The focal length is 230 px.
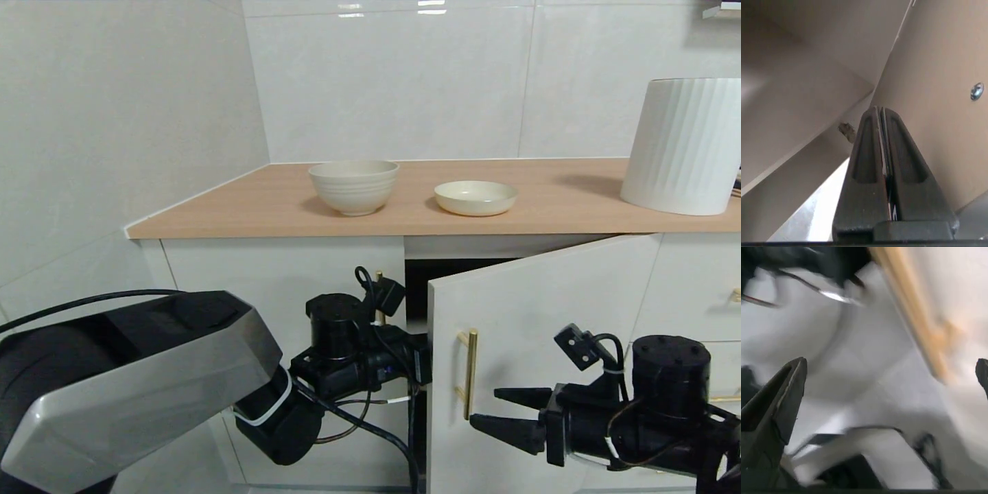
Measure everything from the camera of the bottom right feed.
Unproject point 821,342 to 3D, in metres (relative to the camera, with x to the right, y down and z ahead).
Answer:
(-0.140, -0.091, 0.737)

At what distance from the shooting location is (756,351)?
2.190ft

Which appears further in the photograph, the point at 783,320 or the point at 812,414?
the point at 812,414

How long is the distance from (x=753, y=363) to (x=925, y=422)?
580 millimetres

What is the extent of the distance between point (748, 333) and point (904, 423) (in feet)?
1.87

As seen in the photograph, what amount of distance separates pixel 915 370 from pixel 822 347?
0.38 meters

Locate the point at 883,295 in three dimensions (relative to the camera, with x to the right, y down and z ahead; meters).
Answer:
(0.062, -0.245, 0.731)

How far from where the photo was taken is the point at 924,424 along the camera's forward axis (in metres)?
0.75

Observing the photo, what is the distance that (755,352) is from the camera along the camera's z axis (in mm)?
668

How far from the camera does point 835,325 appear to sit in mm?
721

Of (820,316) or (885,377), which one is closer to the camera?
(820,316)

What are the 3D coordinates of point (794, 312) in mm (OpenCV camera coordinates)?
(-201, -166, 647)

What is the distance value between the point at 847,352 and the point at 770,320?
0.888 ft

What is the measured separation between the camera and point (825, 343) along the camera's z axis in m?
0.74

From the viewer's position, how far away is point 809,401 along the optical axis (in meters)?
0.85

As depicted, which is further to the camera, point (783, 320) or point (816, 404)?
point (816, 404)

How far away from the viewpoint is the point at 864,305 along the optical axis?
0.72 m

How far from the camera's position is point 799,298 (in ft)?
2.06

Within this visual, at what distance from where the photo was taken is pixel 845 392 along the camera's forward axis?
35.47 inches

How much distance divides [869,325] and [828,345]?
15.8 cm

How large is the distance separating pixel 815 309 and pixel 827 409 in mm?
419
